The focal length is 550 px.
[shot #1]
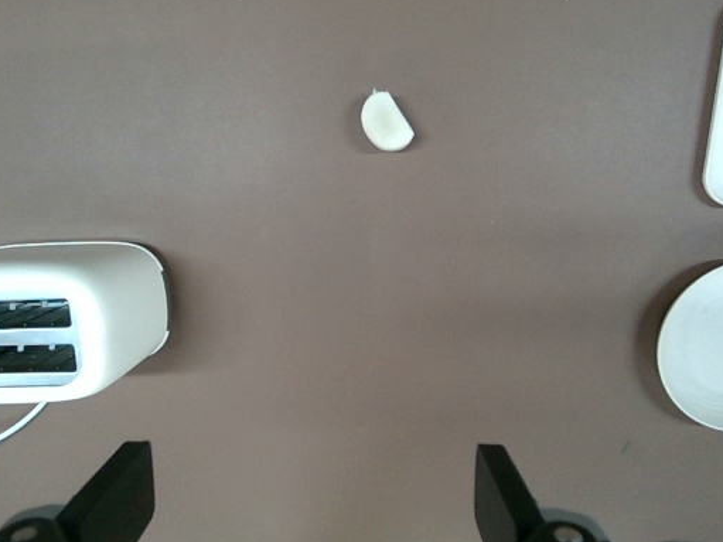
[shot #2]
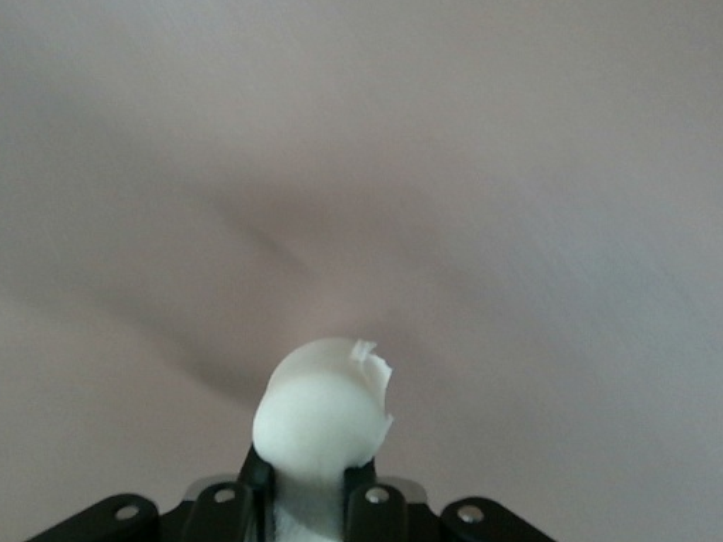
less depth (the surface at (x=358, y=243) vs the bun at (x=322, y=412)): The bun at (x=322, y=412)
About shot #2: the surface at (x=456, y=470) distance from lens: 9 inches
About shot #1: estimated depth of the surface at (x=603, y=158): 24 inches
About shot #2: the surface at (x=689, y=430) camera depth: 9 inches
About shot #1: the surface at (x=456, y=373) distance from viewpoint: 25 inches
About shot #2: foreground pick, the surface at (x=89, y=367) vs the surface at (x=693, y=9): The surface at (x=693, y=9)
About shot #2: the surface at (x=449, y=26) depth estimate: 7 inches
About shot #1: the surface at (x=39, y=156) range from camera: 24 inches
